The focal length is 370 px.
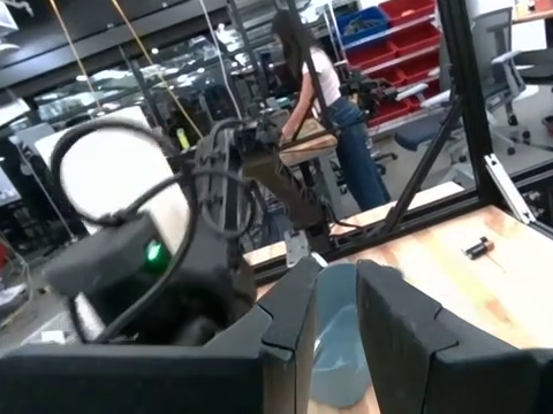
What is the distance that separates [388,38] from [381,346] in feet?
17.669

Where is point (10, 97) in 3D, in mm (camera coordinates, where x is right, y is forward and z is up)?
(-3048, 4500, 1268)

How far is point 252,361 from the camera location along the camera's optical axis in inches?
1.38

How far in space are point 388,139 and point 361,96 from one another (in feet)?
6.276

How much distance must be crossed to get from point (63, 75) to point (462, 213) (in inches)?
190.28

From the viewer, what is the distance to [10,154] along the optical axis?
4.628 meters

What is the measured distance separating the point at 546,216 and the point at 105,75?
4.687 metres

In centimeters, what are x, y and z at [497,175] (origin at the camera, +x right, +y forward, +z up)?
(42.3, 68.2, 6.1)

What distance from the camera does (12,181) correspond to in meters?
4.675

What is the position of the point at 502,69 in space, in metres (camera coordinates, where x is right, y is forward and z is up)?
(1.805, 2.835, 1.099)

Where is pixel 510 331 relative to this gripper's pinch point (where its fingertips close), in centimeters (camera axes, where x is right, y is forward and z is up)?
(27.3, 33.0, -13.5)

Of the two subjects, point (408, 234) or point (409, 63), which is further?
point (409, 63)

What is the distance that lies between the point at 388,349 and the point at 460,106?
2.386 ft

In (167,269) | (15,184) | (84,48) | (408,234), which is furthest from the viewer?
(15,184)

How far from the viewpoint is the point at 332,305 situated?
0.589 meters

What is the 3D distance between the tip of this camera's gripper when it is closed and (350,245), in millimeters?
669

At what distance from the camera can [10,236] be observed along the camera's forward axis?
481.6 cm

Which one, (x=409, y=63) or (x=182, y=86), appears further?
(x=409, y=63)

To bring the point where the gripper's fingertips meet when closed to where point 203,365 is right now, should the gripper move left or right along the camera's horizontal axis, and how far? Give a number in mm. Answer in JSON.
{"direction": "left", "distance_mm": 25}

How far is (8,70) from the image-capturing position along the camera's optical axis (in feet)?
14.300

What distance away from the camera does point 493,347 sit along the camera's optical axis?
5.5 cm

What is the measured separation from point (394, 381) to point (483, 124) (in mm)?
744

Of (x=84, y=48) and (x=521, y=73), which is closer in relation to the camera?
(x=521, y=73)

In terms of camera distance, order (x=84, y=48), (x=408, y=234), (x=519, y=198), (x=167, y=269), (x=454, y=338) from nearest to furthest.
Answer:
1. (x=454, y=338)
2. (x=167, y=269)
3. (x=519, y=198)
4. (x=408, y=234)
5. (x=84, y=48)

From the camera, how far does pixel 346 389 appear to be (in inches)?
16.37

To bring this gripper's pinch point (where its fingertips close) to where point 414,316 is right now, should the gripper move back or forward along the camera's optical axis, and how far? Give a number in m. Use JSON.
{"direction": "back", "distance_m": 0.042}

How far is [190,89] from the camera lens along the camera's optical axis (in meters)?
4.356
